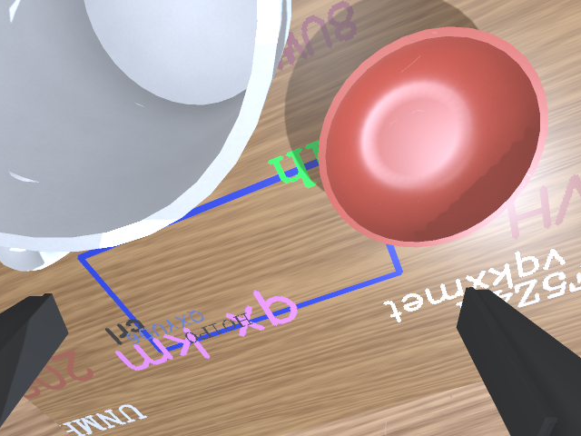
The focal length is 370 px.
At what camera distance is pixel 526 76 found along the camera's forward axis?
0.447ft

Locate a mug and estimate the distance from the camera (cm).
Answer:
(83, 114), 11.7 cm

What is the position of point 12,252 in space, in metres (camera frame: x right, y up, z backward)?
(-0.064, -0.008, -0.088)

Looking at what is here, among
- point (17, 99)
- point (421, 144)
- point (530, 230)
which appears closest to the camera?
point (17, 99)

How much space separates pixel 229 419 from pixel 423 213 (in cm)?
20.8

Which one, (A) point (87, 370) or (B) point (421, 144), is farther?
(A) point (87, 370)

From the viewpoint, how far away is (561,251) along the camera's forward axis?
20.0cm

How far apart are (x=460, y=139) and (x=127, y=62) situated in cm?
14.7

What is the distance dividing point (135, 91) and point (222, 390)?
20.1 cm

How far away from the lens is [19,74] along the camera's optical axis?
10.5cm

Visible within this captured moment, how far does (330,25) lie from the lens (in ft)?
0.49

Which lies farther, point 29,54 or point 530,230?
point 530,230

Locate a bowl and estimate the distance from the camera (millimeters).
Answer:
(433, 136), 167 millimeters

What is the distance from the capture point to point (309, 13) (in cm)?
14.8

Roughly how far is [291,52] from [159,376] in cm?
21.9

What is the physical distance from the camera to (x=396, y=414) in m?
0.27

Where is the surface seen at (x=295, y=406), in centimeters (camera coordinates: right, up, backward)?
(0.4, -13.5, -26.7)

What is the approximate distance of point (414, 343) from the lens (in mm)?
236

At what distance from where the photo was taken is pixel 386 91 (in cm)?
15.7
